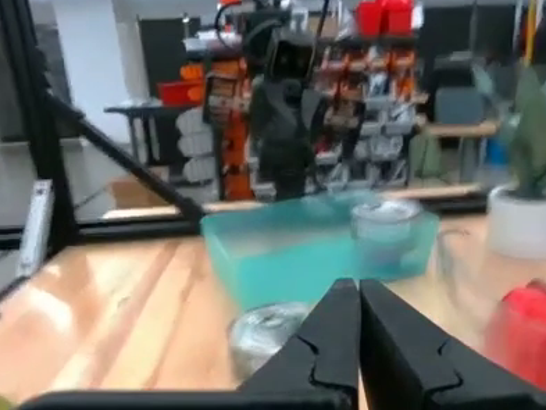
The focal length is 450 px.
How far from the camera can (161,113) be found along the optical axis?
3.343 meters

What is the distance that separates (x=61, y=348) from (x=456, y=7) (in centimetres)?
500.6

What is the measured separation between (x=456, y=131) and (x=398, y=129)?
0.278 metres

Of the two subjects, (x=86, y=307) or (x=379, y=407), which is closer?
(x=379, y=407)

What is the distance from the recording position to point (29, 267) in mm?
646

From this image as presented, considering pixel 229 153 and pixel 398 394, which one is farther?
pixel 229 153

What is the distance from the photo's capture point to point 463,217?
2.336 feet

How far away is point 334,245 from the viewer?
1.576 ft

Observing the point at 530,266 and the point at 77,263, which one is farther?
the point at 77,263

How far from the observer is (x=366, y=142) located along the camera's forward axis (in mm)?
2302

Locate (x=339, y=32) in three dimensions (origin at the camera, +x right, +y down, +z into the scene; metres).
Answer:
(0.321, -0.818, 2.150)

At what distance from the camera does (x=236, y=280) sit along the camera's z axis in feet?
1.520

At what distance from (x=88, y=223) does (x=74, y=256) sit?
0.099m

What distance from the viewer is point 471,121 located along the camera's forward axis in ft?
7.114

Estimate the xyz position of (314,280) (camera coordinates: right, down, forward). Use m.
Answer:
(0.046, 0.081, 0.482)

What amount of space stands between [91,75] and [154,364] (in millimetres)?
4996

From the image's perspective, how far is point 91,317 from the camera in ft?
1.670

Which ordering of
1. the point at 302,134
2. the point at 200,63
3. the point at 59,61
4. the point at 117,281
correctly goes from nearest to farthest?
1. the point at 302,134
2. the point at 117,281
3. the point at 200,63
4. the point at 59,61

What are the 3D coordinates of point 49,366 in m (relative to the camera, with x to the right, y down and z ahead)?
(-0.205, 0.149, 0.426)

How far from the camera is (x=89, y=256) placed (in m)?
0.689

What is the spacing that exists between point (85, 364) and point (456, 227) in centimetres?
53.2

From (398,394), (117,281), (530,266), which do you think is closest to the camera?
(398,394)

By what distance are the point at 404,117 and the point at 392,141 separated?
0.130 m
